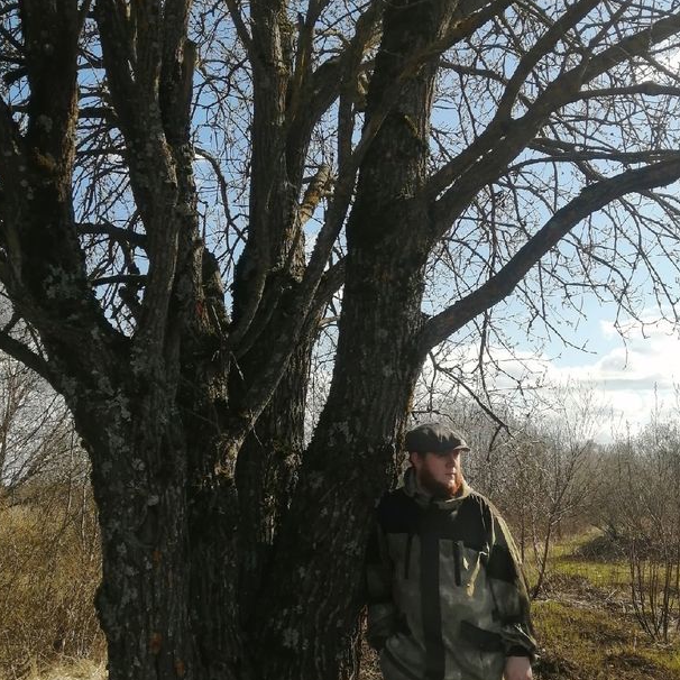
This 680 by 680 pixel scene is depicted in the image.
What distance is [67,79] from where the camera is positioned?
3.39 metres

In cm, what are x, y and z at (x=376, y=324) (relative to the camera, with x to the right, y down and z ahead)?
(17, -7, 361)

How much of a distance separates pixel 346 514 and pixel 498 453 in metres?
3.00

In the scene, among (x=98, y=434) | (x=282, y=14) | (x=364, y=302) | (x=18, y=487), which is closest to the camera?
(x=98, y=434)

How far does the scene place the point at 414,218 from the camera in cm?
367

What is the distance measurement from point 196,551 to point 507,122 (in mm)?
2241

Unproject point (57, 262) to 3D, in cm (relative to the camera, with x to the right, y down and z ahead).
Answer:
(-112, -31, 319)

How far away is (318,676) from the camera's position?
10.7 feet

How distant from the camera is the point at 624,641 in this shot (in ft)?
28.9

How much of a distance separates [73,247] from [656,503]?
28.7 ft

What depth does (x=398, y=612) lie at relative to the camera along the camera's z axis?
10.5 feet

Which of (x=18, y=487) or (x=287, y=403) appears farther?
(x=18, y=487)

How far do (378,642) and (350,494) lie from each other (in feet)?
2.01

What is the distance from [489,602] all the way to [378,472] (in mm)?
712

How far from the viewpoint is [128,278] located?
3.54m

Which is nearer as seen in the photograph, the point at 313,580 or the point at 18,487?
the point at 313,580

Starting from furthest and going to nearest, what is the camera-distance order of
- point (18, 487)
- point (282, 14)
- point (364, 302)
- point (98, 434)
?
point (18, 487)
point (282, 14)
point (364, 302)
point (98, 434)

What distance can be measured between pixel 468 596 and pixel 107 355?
5.62ft

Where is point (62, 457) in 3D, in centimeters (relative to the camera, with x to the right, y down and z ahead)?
(-308, 130, 893)

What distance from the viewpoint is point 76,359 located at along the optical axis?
310 cm

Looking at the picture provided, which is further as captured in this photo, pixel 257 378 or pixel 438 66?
pixel 438 66

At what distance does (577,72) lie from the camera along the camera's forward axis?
10.6 ft

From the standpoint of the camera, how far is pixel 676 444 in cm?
966
